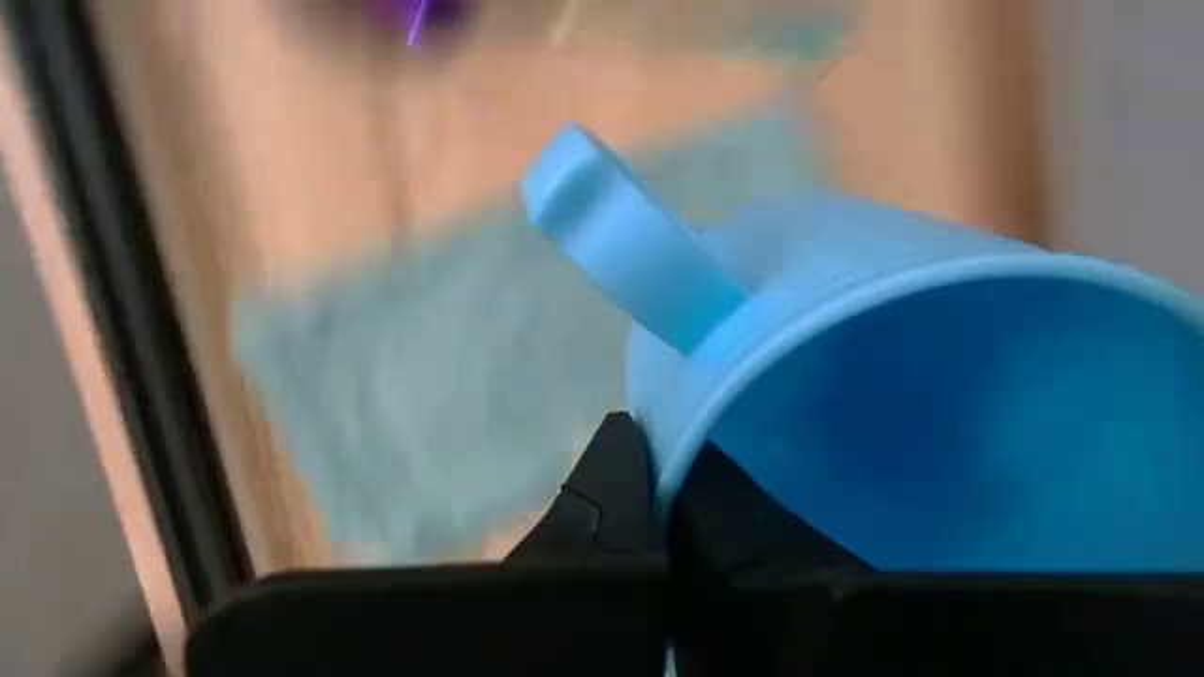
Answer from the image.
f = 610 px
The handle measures fourteen millimetres across.
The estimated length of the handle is thirty-five millimetres.
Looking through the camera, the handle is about eighty-two millimetres away.
